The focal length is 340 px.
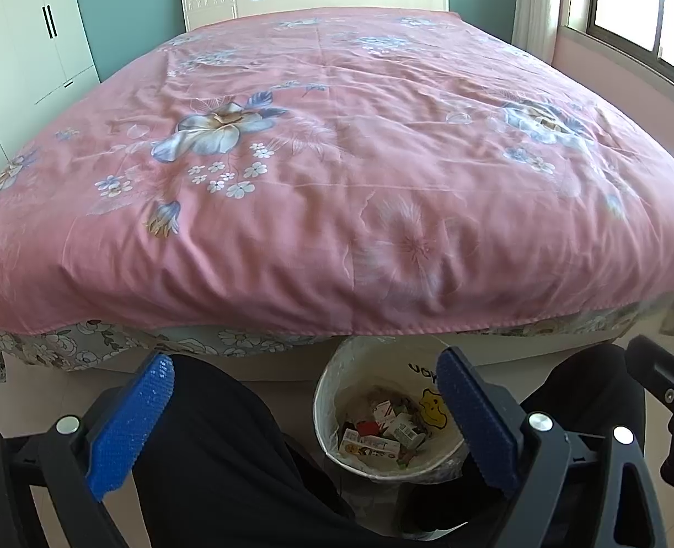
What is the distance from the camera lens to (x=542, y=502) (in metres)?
0.045

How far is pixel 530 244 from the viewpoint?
13.85 inches

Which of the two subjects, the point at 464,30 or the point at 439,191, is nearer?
the point at 439,191

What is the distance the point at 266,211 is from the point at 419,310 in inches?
8.24

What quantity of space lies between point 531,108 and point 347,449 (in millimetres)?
785

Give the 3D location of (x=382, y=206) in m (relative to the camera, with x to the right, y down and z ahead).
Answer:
(0.049, -0.072, 0.354)

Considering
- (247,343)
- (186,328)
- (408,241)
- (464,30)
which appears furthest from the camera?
(464,30)

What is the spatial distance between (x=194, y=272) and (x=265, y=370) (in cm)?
42.6

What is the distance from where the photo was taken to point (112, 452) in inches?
2.51

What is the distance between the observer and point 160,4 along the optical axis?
5.094 feet

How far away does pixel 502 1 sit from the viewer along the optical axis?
160.8 centimetres

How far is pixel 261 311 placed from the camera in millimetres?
368

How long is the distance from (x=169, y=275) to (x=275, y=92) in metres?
0.419

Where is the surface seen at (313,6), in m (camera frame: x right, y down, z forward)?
(-0.110, -1.714, 1.670)

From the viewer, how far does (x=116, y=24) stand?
157.5cm

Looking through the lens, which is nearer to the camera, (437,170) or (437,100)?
(437,170)

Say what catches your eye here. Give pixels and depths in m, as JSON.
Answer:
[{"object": "pink quilt", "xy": [332, 158], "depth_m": 0.403}]

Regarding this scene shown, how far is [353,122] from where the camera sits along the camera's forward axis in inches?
19.18
